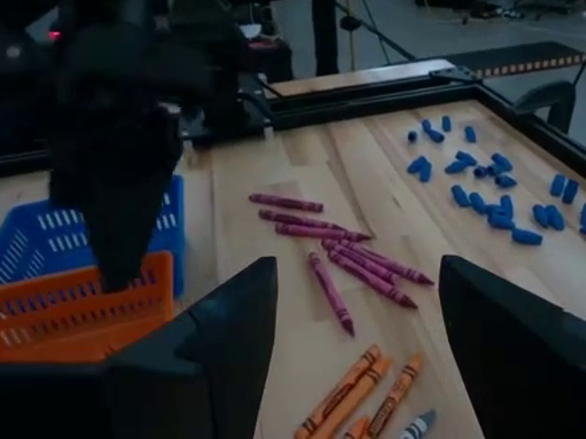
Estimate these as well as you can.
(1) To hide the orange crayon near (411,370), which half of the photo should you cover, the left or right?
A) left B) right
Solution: B)
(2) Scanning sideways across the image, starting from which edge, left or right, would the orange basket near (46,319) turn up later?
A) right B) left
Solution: A)
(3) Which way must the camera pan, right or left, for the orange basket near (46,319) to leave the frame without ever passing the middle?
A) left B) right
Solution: B)
